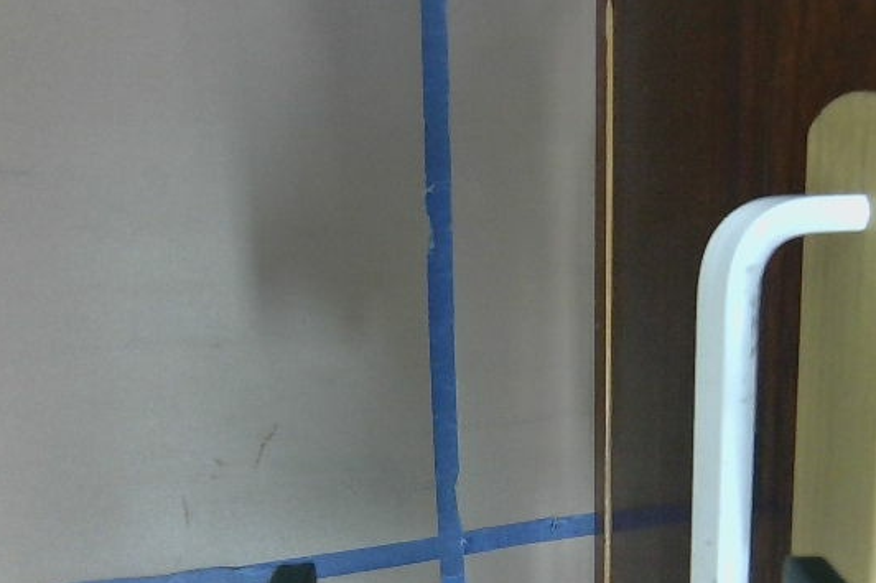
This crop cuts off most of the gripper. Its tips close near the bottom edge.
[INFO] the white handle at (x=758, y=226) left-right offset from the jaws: 1.6 inches right
